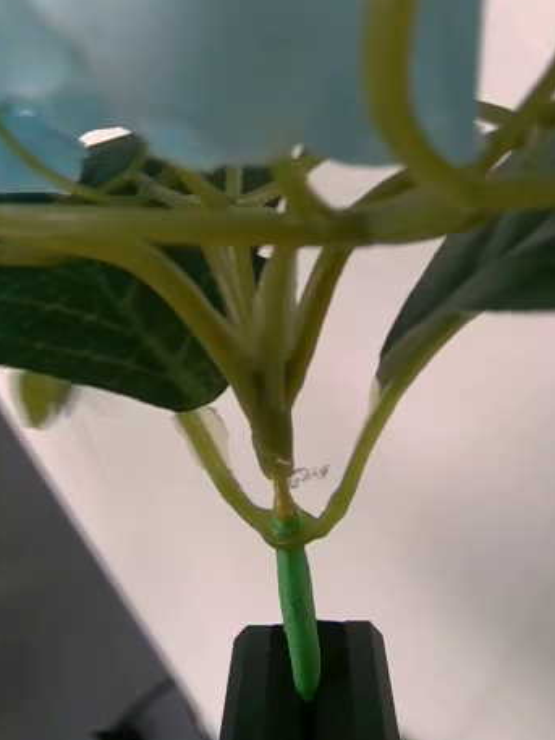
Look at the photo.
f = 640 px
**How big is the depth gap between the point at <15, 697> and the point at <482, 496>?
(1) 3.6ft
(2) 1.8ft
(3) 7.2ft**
3

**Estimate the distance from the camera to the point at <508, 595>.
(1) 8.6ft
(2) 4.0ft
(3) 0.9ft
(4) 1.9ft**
3

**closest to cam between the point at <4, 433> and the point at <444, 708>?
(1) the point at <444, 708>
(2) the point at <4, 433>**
1

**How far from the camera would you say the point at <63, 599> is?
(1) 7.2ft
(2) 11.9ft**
1

